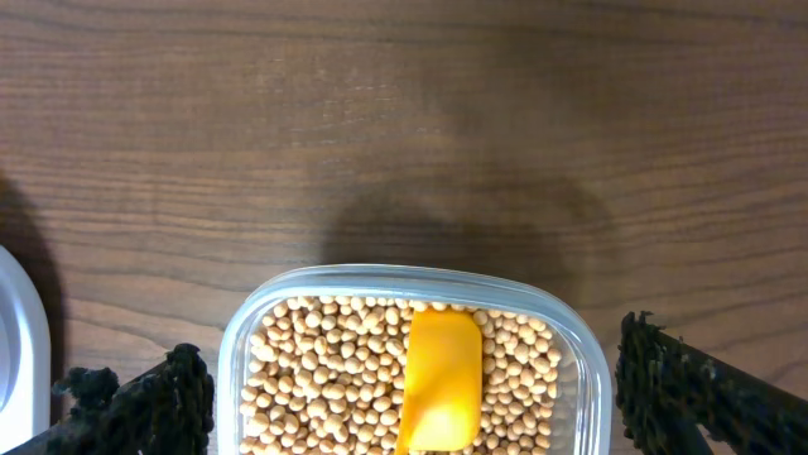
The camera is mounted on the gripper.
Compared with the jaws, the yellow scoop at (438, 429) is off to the right.
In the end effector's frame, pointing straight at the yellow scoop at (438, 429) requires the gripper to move down.
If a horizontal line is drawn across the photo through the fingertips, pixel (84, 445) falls below it.
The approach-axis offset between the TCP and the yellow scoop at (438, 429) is 0.04 m.
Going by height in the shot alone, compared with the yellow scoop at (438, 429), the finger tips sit higher.
